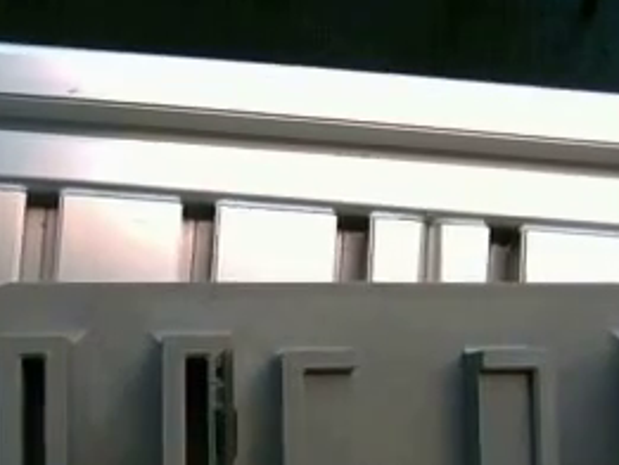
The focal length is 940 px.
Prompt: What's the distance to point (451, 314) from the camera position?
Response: Somewhere near 24.0 cm.

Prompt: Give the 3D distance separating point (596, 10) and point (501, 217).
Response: Close to 95.8 cm.

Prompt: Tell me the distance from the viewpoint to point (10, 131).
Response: Around 23.2 cm.

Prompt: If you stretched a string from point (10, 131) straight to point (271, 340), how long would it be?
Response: Roughly 8.3 cm in a straight line.

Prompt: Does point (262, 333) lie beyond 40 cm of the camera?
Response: no

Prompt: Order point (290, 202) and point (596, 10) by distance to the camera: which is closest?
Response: The nearer one is point (290, 202).

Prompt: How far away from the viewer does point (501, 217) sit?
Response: The depth is 25.3 cm.

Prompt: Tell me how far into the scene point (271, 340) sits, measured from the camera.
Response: Around 23.0 cm.

